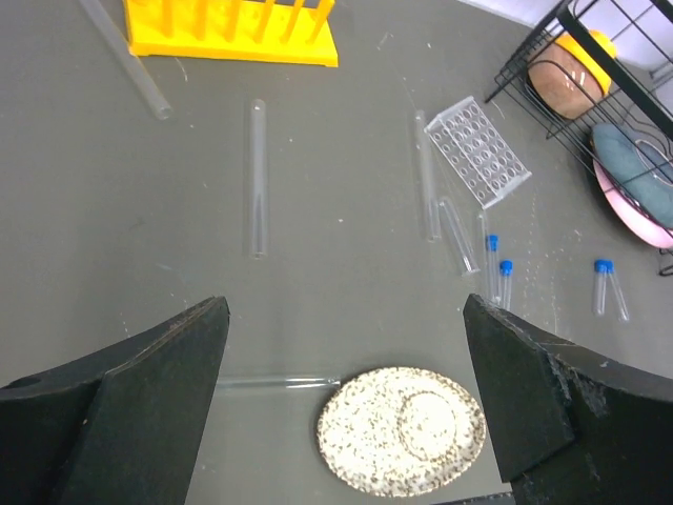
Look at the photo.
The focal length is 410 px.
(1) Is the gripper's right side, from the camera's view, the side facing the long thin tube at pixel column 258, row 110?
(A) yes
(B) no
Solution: B
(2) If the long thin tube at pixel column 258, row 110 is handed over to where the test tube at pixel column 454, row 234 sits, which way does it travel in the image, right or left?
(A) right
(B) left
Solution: A
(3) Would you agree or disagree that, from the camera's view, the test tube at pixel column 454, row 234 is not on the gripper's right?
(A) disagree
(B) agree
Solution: A
